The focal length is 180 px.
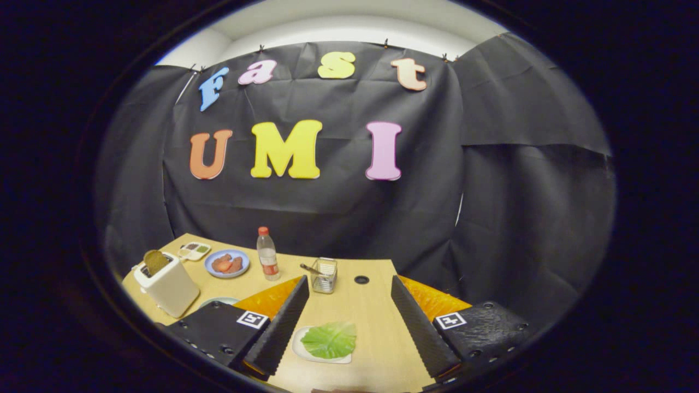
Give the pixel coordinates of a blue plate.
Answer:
(226, 263)

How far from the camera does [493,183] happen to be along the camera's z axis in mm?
563

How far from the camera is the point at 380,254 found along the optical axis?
888 mm

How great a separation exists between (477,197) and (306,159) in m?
0.809

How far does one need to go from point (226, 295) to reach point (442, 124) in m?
1.226

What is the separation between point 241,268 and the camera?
0.530m

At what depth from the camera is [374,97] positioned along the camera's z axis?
70.9 cm

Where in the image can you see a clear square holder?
(327, 278)

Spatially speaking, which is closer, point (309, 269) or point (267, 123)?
point (309, 269)

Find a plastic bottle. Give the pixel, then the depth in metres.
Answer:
[266,255], 0.487 metres

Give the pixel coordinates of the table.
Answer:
(376, 328)

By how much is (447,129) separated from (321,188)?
2.321 feet

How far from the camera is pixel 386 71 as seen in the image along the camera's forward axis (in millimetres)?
669

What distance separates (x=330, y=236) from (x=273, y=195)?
0.368 metres

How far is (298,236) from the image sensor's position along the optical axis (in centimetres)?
83.5

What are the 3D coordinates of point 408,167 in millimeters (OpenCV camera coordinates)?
(252, -177, 784)

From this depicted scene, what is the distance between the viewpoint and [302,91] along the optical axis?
0.682 meters

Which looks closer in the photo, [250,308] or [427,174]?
[250,308]

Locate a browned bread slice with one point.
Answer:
(156, 261)

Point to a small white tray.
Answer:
(299, 345)

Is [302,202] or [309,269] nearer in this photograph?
[309,269]

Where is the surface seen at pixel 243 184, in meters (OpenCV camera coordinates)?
(-0.570, -0.094, 0.767)

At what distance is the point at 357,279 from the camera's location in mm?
584
